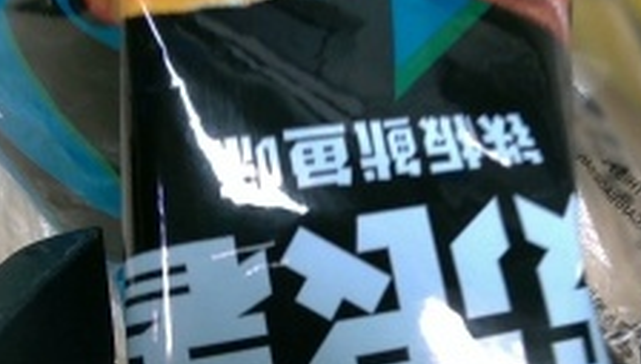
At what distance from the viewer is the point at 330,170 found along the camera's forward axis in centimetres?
6.2

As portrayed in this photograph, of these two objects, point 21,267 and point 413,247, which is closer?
point 413,247

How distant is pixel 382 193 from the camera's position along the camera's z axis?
2.41 inches

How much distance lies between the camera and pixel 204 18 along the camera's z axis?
6.6 cm

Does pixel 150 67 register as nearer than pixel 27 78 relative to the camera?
Yes

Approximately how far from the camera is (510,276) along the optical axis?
0.060m

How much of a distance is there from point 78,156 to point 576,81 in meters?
0.132

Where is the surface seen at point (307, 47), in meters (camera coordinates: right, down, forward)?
(-0.001, -0.014, 0.067)

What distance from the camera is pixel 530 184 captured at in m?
0.064

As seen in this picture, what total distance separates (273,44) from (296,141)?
11 mm

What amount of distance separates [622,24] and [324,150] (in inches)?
5.31

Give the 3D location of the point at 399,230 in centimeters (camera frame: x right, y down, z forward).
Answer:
(0.8, 0.5, 6.0)

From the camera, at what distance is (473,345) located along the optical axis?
5.8 centimetres

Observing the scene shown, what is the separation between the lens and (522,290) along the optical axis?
0.060m

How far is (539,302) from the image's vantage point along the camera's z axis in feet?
0.195

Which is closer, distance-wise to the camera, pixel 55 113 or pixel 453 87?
pixel 453 87

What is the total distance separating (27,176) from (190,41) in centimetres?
6.9
